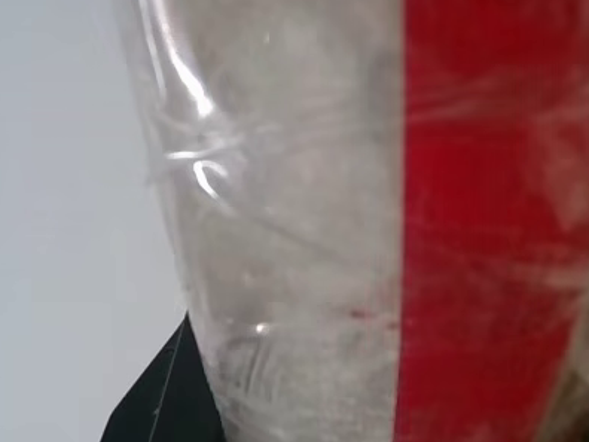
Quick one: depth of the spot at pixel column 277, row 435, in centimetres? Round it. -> 6 centimetres
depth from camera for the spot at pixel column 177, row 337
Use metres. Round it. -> 0.08 metres
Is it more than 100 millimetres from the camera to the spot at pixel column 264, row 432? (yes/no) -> No
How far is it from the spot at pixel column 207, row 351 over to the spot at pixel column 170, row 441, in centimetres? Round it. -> 1 centimetre
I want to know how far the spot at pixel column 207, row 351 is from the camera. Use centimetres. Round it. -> 7 centimetres
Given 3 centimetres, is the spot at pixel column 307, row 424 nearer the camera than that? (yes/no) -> No
